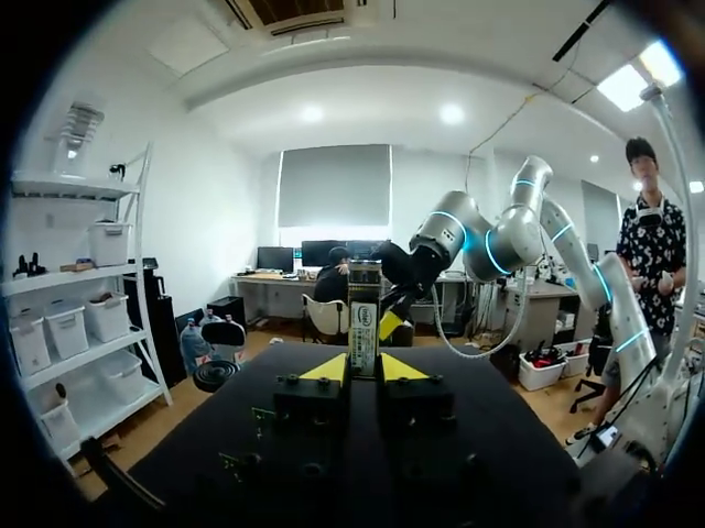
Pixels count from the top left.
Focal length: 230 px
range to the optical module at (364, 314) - 0.4 feet
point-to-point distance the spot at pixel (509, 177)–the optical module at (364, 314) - 11.4 feet
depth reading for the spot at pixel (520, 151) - 8.1 feet
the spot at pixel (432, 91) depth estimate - 5.4 feet
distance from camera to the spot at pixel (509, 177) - 8.5 feet
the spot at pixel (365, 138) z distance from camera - 9.1 feet
